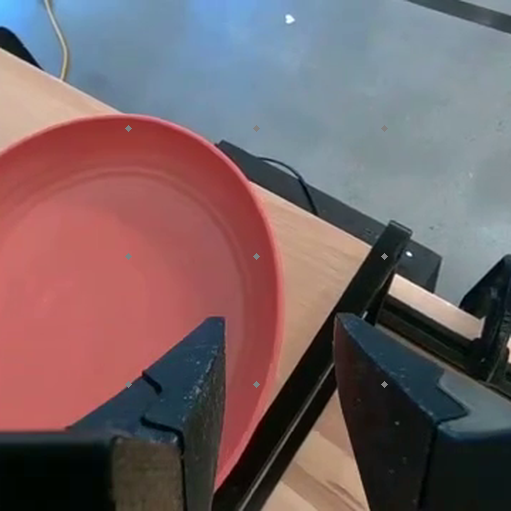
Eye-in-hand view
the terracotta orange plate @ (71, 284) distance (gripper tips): 146 millimeters
